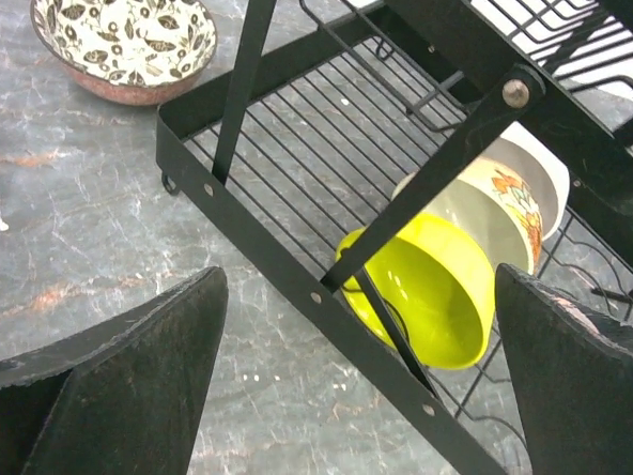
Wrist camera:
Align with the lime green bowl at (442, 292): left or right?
Right.
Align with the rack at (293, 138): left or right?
Left.
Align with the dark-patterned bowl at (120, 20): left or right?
Left.
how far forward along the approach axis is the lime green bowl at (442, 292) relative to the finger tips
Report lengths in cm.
8.3 centimetres.
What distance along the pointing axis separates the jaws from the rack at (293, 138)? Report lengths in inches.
9.0 inches.
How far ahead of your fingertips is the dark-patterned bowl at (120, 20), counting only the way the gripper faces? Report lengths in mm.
272 millimetres.
